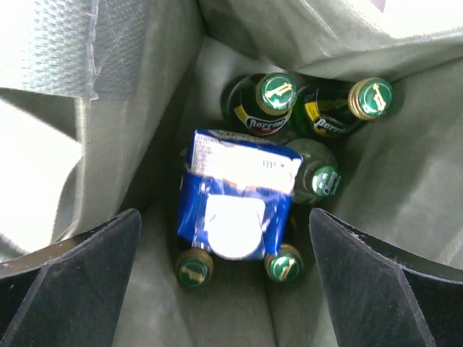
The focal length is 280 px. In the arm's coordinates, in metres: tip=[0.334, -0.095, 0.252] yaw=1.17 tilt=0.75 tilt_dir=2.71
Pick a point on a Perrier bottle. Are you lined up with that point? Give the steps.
Perrier bottle: pixel (264, 101)
Where the gripper would land if lowered vertically: (224, 211)
Gap right in the picture ≈ 0.027 m
Gap up in the picture ≈ 0.066 m
Picture right, in the arm's axes = (cos(yaw), sin(yaw)) = (cos(1.17), sin(1.17)) = (0.390, 0.921)
Picture up, in the arm's axes = (-sin(yaw), cos(yaw)) = (-0.921, 0.390)
Move = gap right × picture right + gap up × picture up = 0.027 × (0.390, 0.921) + 0.066 × (-0.921, 0.390) = (-0.050, 0.051) m
New position = tip + move = (0.334, -0.095) + (-0.050, 0.051) = (0.284, -0.044) m
Distance to move = √((-0.050)² + 0.051²) = 0.071 m
Lined up (within 0.02 m)? 0.071 ≥ 0.02, so no
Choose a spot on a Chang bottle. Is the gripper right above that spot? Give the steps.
Chang bottle: pixel (318, 177)
Where the gripper would land if lowered vertically: (224, 211)
Gap right in the picture ≈ 0.074 m
Gap up in the picture ≈ 0.012 m
Picture right, in the arm's axes = (cos(yaw), sin(yaw)) = (cos(1.17), sin(1.17)) = (0.390, 0.921)
Picture up, in the arm's axes = (-sin(yaw), cos(yaw)) = (-0.921, 0.390)
Move = gap right × picture right + gap up × picture up = 0.074 × (0.390, 0.921) + 0.012 × (-0.921, 0.390) = (0.018, 0.073) m
New position = tip + move = (0.334, -0.095) + (0.018, 0.073) = (0.352, -0.022) m
Distance to move = √(0.018² + 0.073²) = 0.075 m
Lined up (within 0.02 m)? 0.075 ≥ 0.02, so no
